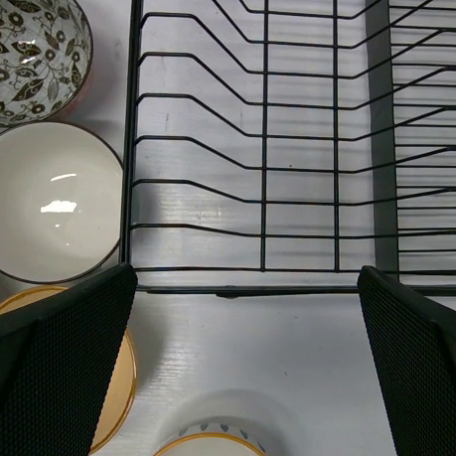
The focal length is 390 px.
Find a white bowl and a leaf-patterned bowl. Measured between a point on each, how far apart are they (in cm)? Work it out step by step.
White bowl: at (40, 199), depth ≈ 31.7 cm
Leaf-patterned bowl: at (18, 40), depth ≈ 32.0 cm
Gap across the image ≈ 13.4 cm
Depth gap = 32.0 − 31.7 = 0.3 cm
Total distance = √(gap across the image² + depth gap²) = √(13.4² + 0.3²) = 13.4 cm
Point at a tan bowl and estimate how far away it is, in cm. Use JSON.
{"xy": [119, 397], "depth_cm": 27.9}
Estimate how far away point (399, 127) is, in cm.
34.8
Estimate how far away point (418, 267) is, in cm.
33.8
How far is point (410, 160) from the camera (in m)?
0.344
